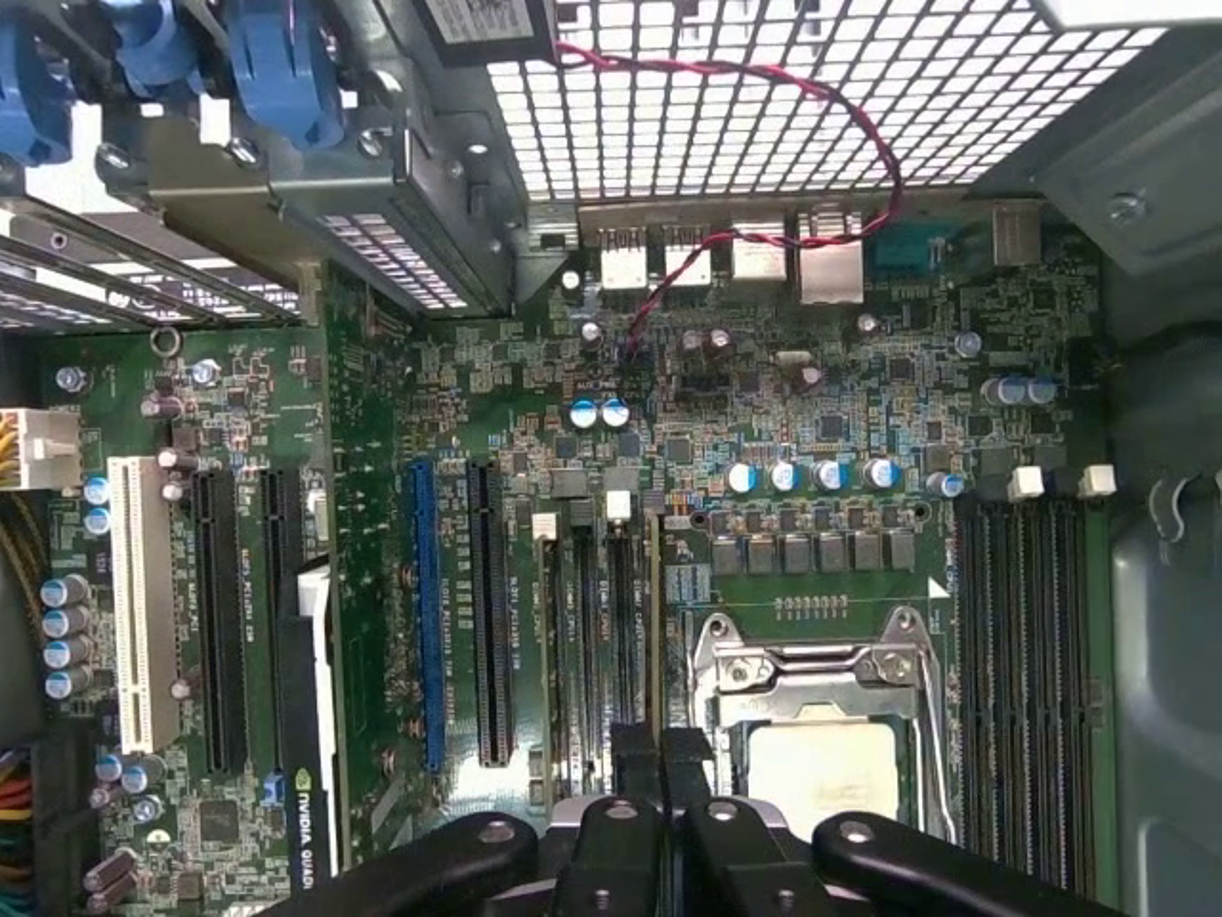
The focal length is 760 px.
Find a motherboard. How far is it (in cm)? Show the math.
Position in the image: (804, 533)
Edge pixels: (88, 589), (1103, 558)
Apparent size = sqrt((1103 - 88)^2 + (589 - 558)^2) = 1015 px
Real size: about 30.7 cm
Depth = focal length * real size / apparent size = 760 * 30.7 / 1015 = 23.0 cm
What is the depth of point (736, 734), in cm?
22.4
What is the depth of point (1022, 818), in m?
0.22
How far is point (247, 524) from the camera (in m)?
0.23
